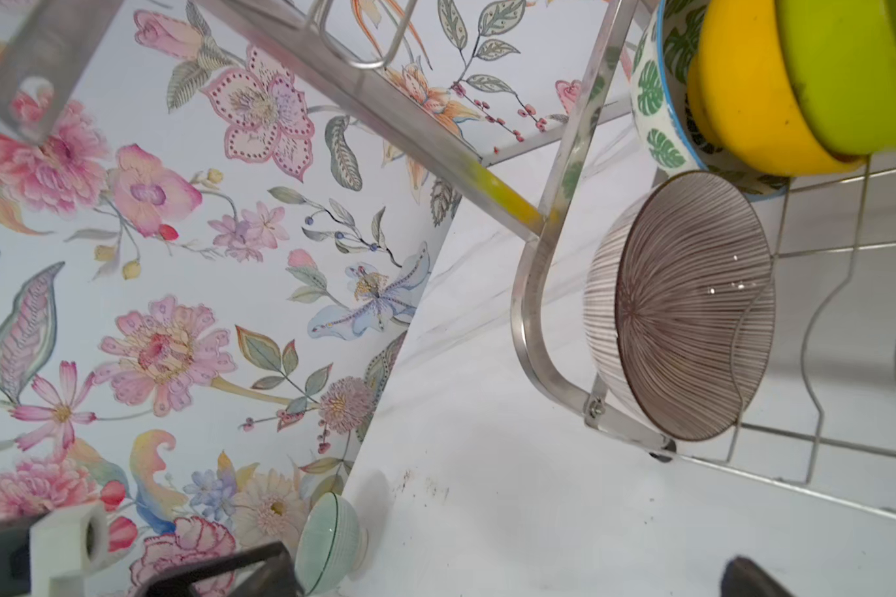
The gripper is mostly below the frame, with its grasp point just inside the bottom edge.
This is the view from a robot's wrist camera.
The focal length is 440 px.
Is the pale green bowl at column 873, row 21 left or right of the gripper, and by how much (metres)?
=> 0.127 metres right
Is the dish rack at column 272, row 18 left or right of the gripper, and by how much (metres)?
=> 0.078 metres left
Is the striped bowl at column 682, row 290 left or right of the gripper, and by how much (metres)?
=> 0.101 metres right
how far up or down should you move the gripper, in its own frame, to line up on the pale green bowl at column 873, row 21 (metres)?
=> 0.109 metres up
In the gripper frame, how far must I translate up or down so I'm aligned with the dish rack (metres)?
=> 0.111 metres up
